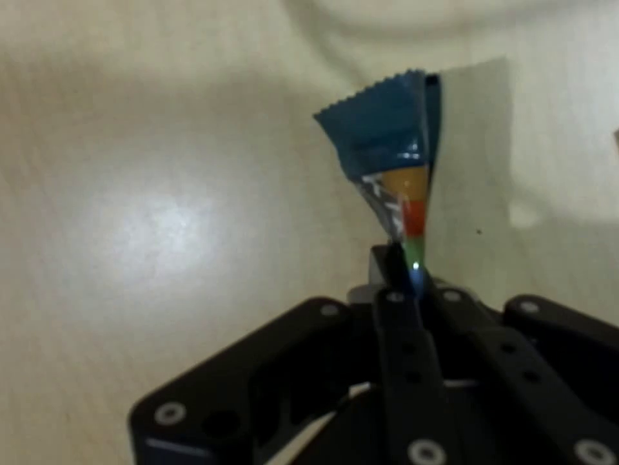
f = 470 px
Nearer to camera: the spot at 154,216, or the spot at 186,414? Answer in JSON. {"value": "spot at 186,414"}
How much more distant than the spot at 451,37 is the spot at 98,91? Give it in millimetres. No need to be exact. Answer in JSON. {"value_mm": 35}
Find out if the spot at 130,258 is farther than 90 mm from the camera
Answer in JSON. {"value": true}
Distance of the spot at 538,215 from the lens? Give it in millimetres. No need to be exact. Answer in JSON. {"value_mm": 163}
